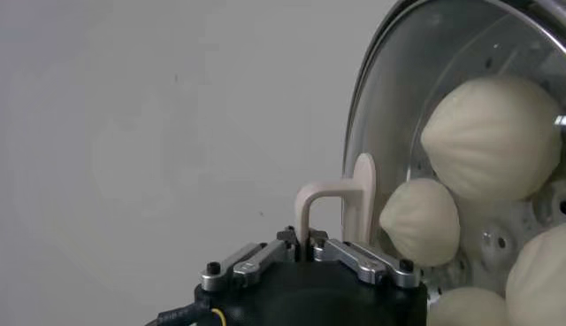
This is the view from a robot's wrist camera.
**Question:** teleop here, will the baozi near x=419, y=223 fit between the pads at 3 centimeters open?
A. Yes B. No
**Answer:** B.

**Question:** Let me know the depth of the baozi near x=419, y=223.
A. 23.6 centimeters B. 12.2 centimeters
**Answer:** A.

